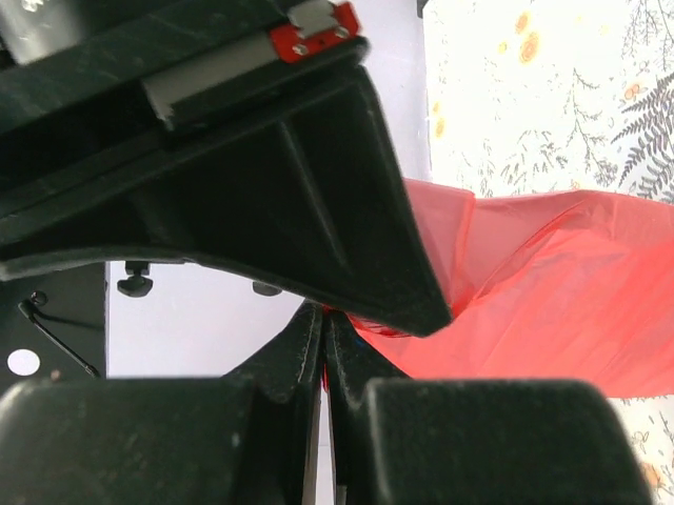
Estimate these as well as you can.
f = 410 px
Order the point at x=336, y=199 and the point at x=71, y=203 by distance to the camera: which is closest?
The point at x=71, y=203
Order the point at x=19, y=437 and the point at x=265, y=155 by distance to the camera: which is closest?
The point at x=19, y=437
Order the point at x=220, y=224 and the point at x=427, y=34 by distance to the camera: which is closest?
The point at x=220, y=224
